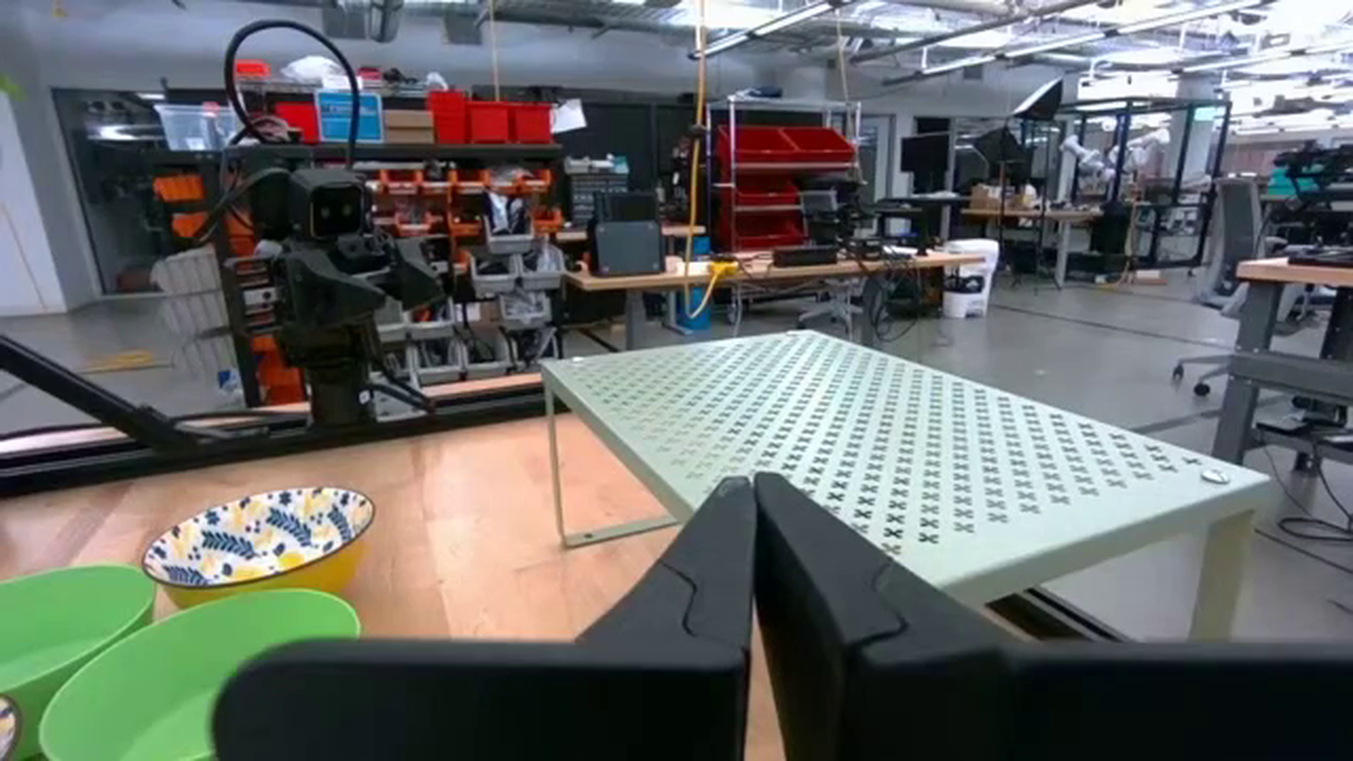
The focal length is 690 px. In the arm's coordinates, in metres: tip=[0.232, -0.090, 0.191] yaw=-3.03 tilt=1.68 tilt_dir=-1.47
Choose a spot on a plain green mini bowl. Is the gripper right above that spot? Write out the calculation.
Plain green mini bowl: at (130, 711)
Going straight down, the gripper lands: below the picture
Offset right in the picture ≈ -0.270 m
Offset up in the picture ≈ 0.167 m
Picture right, in the arm's axes = (cos(yaw), sin(yaw)) = (cos(-3.03), sin(-3.03)) = (-0.994, -0.111)
Picture up, in the arm's axes = (-sin(yaw), cos(yaw)) = (0.111, -0.994)
Move = offset right × picture right + offset up × picture up = -0.270 × (-0.994, -0.111) + 0.167 × (0.111, -0.994) = (0.287, -0.136) m
Target = tip + move = (0.232, -0.090) + (0.287, -0.136) = (0.519, -0.226) m
Distance to move = √(0.287² + (-0.136)²) = 0.318 m
Lined up (within 0.02 m)? 0.318 ≥ 0.02, so no
